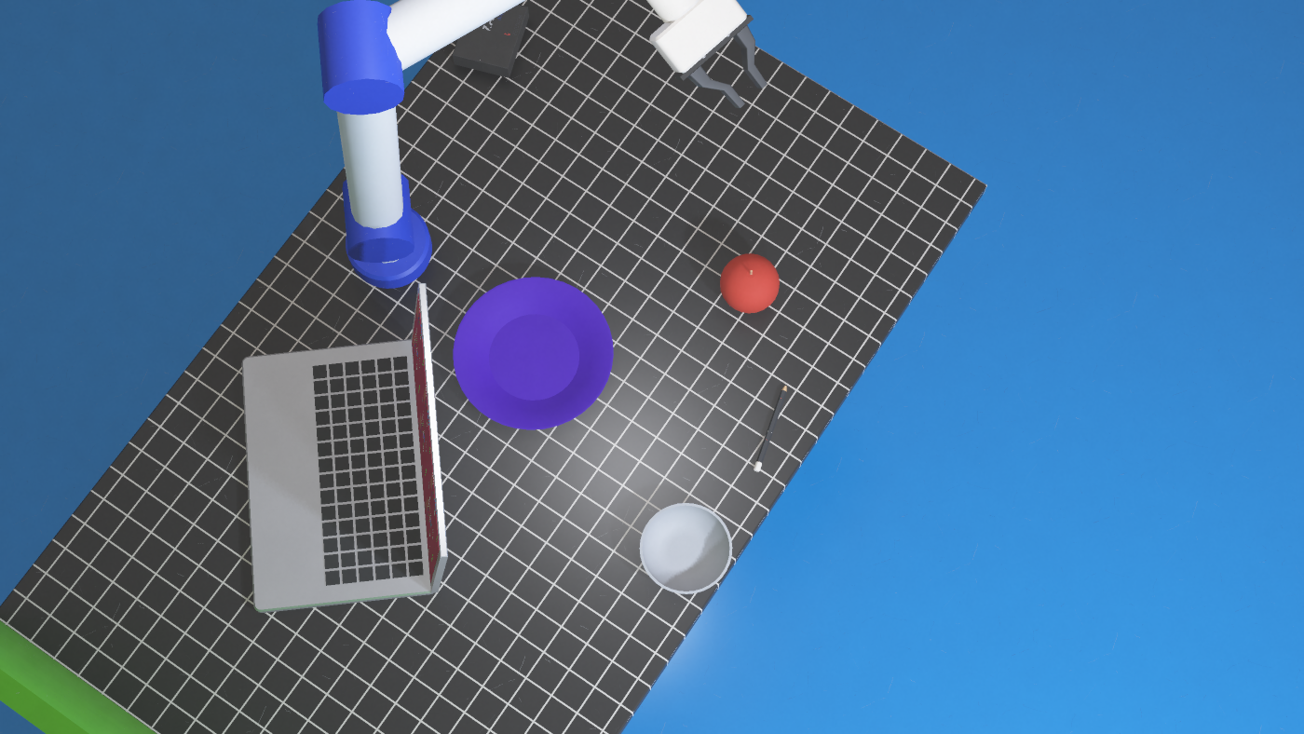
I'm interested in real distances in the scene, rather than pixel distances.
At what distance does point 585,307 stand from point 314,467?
0.37m

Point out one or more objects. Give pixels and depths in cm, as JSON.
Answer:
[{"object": "bowl", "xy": [685, 548], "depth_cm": 215.8}, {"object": "plate", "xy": [533, 353], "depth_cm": 222.8}]

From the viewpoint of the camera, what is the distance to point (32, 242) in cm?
299.3

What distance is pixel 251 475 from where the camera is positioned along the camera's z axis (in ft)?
7.14

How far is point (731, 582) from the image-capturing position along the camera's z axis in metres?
2.83

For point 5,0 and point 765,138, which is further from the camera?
point 5,0

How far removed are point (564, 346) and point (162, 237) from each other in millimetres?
1037

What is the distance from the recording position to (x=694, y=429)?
2.20 meters

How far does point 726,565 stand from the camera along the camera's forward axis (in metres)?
2.12

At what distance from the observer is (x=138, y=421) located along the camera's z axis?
9.529 feet

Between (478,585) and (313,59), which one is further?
(313,59)

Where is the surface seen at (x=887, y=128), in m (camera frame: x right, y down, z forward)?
(0.290, -0.294, 2.318)

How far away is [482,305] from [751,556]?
789 millimetres

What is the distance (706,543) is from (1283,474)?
1.15m

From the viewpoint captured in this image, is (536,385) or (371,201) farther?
(536,385)

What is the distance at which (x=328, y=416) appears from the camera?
7.205 feet

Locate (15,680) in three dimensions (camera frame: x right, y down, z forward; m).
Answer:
(-0.528, 0.260, 1.560)

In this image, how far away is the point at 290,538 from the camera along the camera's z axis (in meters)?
2.15
